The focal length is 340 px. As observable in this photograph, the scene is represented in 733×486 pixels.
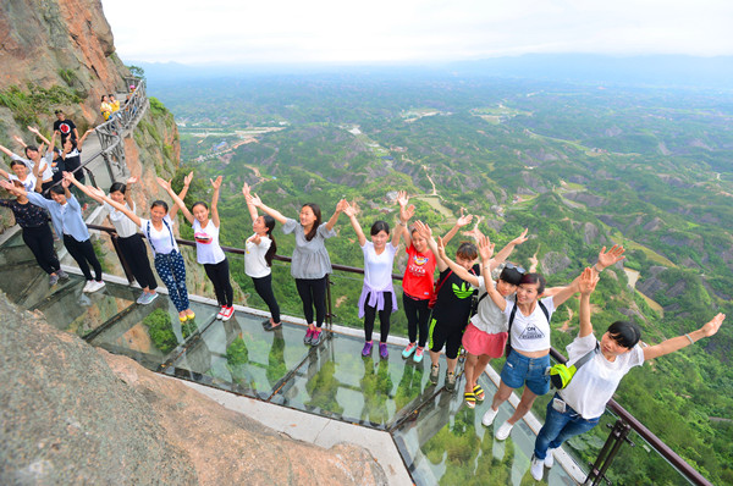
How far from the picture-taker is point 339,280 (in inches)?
189

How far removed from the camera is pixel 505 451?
3.46 meters

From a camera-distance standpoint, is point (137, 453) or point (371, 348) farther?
point (371, 348)

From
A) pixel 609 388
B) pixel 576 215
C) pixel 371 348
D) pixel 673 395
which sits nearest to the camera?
pixel 609 388

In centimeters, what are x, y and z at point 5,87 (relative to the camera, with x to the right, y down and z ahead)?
(-1135, -490, 1059)

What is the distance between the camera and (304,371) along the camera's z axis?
4.23m

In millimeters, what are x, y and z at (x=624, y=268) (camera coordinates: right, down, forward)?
(46854, 4541, 61125)

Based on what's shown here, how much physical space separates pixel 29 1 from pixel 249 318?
56.2 feet

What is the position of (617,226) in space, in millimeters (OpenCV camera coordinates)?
(55347, -3636, 74312)

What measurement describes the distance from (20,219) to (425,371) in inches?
245

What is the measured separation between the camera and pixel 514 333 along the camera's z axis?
3225 millimetres

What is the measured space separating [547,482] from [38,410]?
3.95m

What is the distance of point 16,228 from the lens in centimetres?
666

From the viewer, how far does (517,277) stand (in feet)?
10.4

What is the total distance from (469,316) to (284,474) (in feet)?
8.01

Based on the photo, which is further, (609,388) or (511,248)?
(511,248)

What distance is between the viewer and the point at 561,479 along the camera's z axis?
10.7 ft

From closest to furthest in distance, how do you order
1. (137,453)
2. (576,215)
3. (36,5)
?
(137,453) < (36,5) < (576,215)

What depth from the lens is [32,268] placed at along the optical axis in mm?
5645

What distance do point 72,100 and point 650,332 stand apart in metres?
53.9

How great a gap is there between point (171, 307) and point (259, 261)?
72.5 inches

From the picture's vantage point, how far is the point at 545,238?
62.7 meters

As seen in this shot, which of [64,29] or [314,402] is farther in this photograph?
[64,29]
